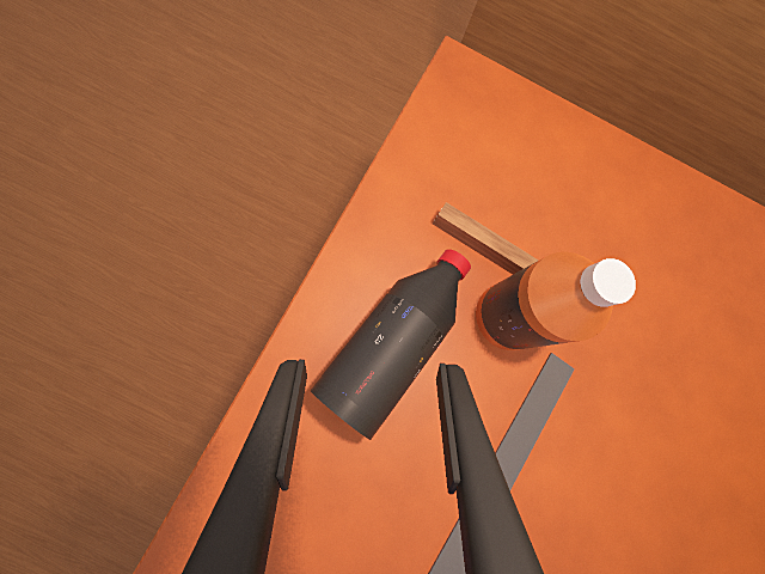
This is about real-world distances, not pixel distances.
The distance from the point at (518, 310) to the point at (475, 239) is 0.107 meters.
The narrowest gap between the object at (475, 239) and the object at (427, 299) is 0.033 meters.
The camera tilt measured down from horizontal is 75 degrees.
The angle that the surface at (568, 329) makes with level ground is 55 degrees.
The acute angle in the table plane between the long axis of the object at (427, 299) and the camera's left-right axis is 52 degrees.
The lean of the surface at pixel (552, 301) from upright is 36 degrees.
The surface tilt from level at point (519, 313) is 90 degrees.
